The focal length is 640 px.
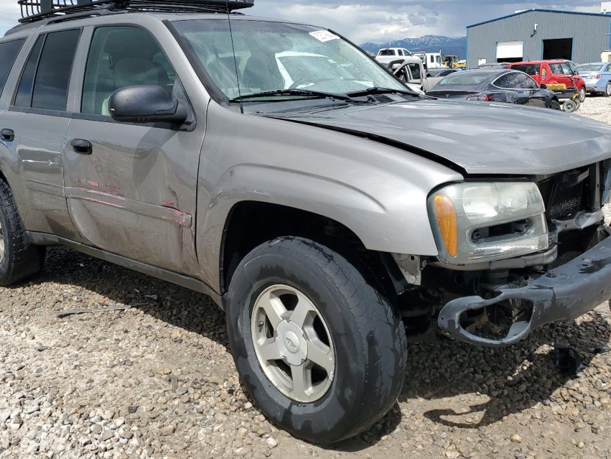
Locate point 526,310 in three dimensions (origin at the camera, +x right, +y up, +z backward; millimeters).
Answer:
(835, -305, -2481)

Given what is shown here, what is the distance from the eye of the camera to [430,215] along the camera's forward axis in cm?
234

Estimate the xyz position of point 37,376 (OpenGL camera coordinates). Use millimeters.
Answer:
(-1458, -800, -3498)

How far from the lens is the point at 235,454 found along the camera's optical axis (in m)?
2.80

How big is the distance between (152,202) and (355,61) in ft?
5.27

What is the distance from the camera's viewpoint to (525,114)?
3.28 m

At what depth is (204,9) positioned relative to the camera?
4.11 meters

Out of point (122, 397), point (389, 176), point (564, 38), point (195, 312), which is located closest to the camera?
point (389, 176)

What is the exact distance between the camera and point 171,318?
422 cm

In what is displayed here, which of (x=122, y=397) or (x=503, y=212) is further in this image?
(x=122, y=397)

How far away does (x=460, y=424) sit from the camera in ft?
9.96

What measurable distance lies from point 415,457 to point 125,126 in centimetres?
219

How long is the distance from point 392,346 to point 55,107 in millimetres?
2692

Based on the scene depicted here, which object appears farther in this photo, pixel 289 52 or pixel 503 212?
pixel 289 52

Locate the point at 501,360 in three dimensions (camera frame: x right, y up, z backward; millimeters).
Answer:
(1075, -715, -3606)

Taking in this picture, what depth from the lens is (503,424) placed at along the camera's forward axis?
3033 millimetres

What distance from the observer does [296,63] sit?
360 centimetres

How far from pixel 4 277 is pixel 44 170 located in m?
1.16

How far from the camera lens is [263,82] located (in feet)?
10.9

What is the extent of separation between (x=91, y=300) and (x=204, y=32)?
2.21 metres

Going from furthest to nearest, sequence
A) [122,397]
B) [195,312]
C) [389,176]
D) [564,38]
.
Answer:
[564,38], [195,312], [122,397], [389,176]

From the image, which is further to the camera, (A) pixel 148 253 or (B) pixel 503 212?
(A) pixel 148 253

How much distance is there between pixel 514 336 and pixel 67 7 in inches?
147
